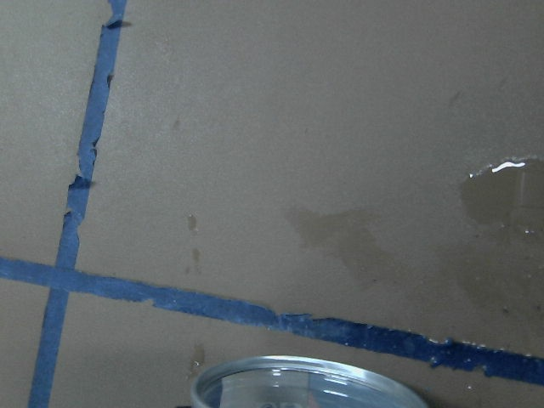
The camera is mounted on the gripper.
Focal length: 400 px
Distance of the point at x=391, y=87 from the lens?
18 centimetres

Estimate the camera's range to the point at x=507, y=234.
16 centimetres

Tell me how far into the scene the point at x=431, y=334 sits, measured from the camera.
16 centimetres

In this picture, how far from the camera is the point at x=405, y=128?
17 centimetres

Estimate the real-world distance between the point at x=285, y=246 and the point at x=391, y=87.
9 centimetres

